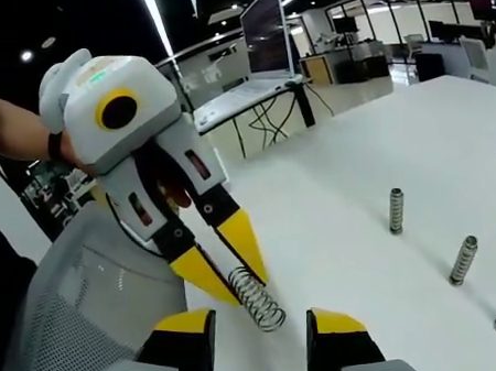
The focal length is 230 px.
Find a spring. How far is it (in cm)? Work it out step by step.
Location: (257, 298)
Endpoints: (244, 308), (266, 290)
Apparent size = sqrt((266 - 244)**2 + (308 - 290)**2) = 28 px
True size ~ 1.7 cm
Distance = focal length * true size / apparent size = 230 * 1.7 / 28 = 14.0 cm
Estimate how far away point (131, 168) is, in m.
0.15
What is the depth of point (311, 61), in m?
4.16
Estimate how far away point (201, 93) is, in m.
5.17
